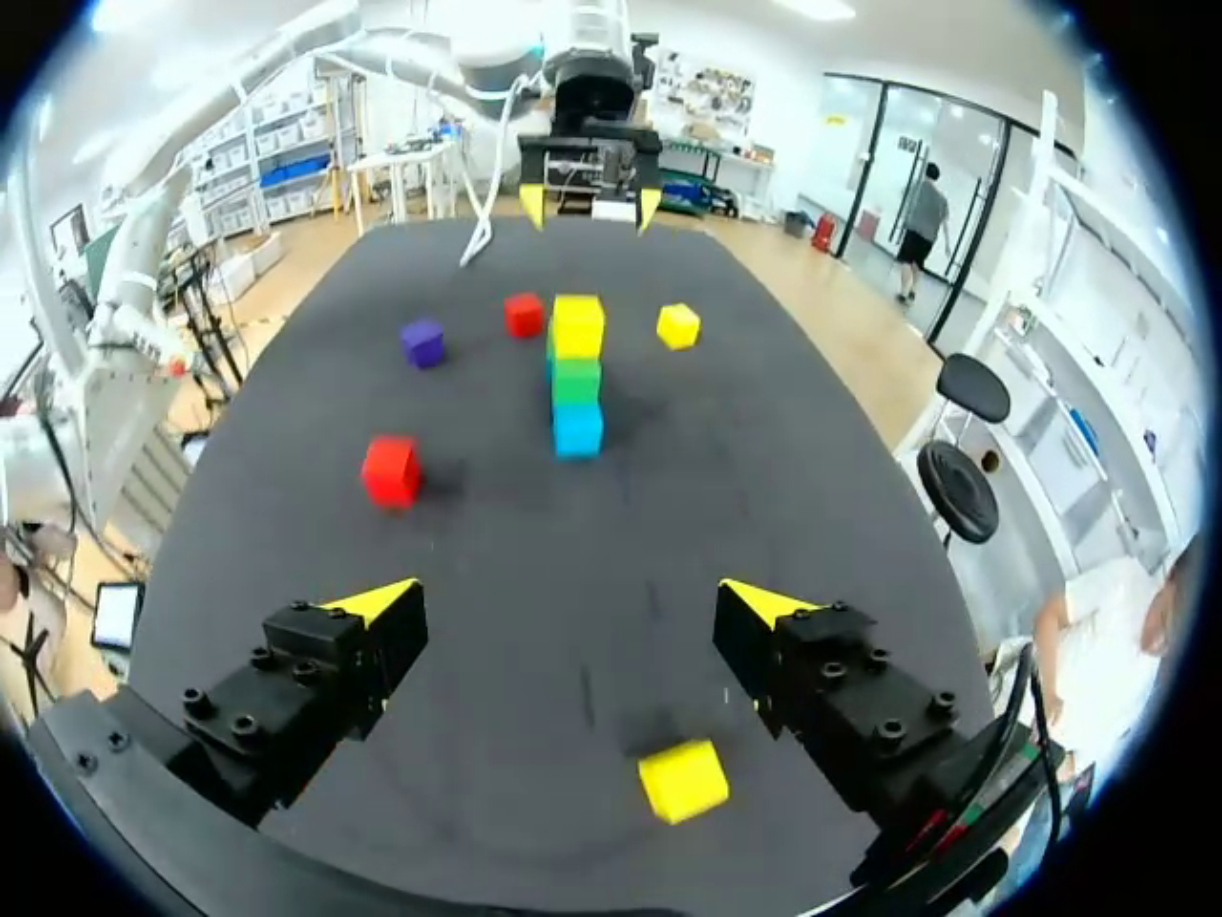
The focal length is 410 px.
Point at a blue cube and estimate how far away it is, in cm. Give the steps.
Pixel: (575, 421)
Edge pixels: (578, 405), (578, 457)
Apparent span = 457 − 405 = 52 px
Physical span ≈ 3.7 cm
Distance from the camera = focal length × physical span ÷ apparent span = 410 × 3.7 ÷ 52 = 29.2 cm
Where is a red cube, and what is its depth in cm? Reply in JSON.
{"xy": [392, 467], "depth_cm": 23.0}
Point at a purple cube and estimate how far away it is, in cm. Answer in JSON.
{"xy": [422, 335], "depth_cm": 32.9}
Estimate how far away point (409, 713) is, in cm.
16.0
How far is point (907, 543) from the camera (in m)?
0.259
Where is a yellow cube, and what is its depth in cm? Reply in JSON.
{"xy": [684, 784], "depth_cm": 12.7}
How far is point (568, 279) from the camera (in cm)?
48.5
